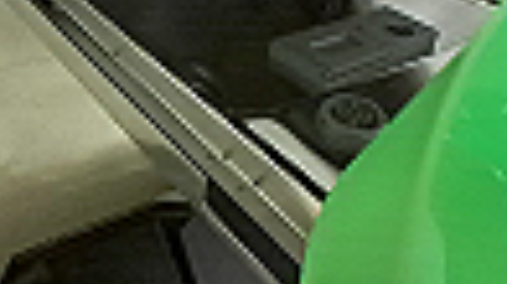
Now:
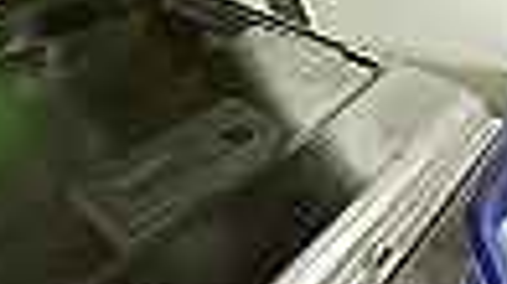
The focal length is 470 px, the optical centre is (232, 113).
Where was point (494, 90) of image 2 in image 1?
out of view
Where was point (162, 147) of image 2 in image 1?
[341, 28]
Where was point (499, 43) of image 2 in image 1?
out of view
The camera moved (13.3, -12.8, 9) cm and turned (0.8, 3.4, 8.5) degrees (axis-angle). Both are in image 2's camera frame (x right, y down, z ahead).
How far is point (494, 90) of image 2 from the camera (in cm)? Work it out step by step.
Match in image 1: out of view, so can't triangulate
Estimated depth: about 96.2 cm
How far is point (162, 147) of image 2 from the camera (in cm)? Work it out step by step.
Match in image 1: (341, 28)
Lens distortion: small
Corrected for the turn = (341, 28) rotated by (-0.8, -3.4, -8.5) degrees = (299, 23)
Parallax in x = 299 - 162 = 137 px
Pixels from centre = 299 - 232 = 67 px
Depth = (focal length * move right - pixels from centre * move ahead) / parallax = (470 * 13.3 - 67 * 9) / 137 = (6251 - 603) / 137 = 5648 / 137 = 41.2 cm
